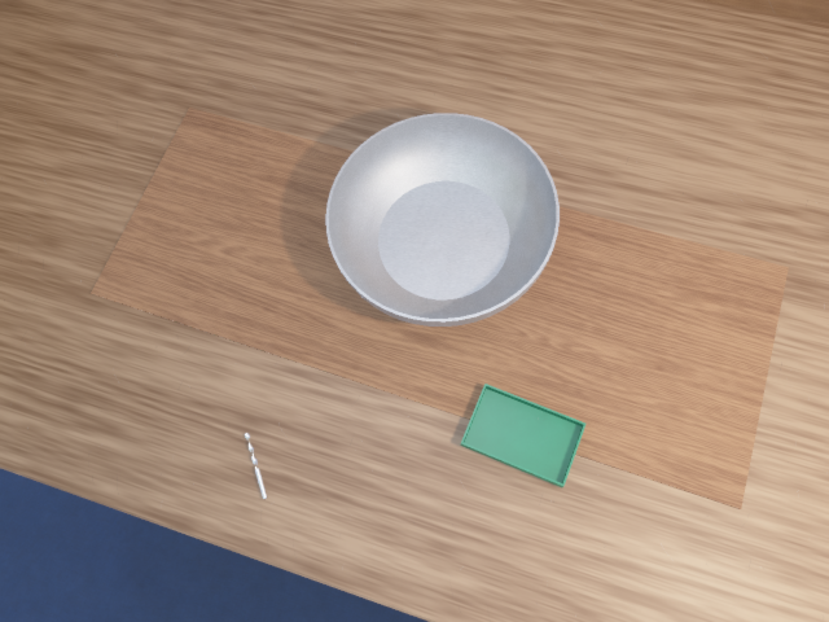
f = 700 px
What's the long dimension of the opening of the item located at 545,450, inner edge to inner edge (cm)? 8.6 centimeters
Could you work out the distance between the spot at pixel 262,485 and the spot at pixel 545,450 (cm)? 24.0 centimeters
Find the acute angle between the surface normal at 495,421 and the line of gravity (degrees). 0°
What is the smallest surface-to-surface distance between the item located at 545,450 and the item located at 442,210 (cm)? 5.3 centimeters
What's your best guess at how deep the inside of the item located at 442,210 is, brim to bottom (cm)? 5.3 centimeters
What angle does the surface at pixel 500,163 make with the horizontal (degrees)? 48°
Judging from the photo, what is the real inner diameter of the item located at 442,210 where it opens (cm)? 19.5 centimeters
